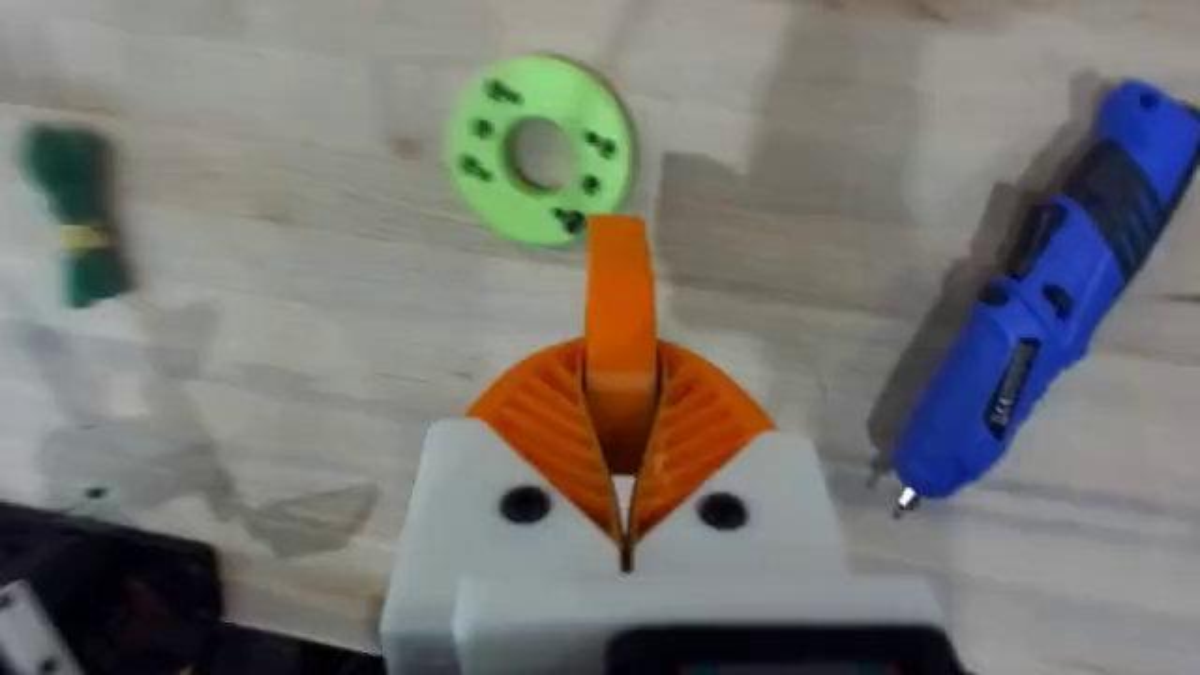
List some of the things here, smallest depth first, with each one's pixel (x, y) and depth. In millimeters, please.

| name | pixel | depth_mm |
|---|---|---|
| blue electric screwdriver | [1073, 255] | 297 |
| green plastic disc | [509, 92] | 327 |
| green wire bundle | [70, 165] | 372 |

